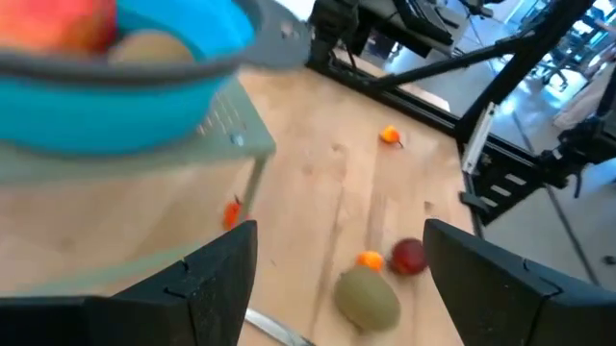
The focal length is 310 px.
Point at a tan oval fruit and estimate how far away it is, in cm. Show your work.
Position in the image: (364, 294)
Edge pixels: (349, 318), (385, 282)
Size in pixels = sqrt((385 - 349)**2 + (318 - 282)**2) = 51 px
Actual size ~ 5.2 cm
Depth = focal length * actual size / size in pixels = 310 * 5.2 / 51 = 31.6 cm
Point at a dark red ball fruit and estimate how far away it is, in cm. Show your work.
Position in the image: (407, 260)
Edge pixels: (408, 238), (408, 274)
Size in pixels = 274 - 238 = 36 px
Actual size ~ 4.2 cm
Depth = focal length * actual size / size in pixels = 310 * 4.2 / 36 = 36.2 cm
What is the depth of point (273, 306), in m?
0.310
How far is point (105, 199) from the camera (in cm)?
32.1
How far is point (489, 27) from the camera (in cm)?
448.5
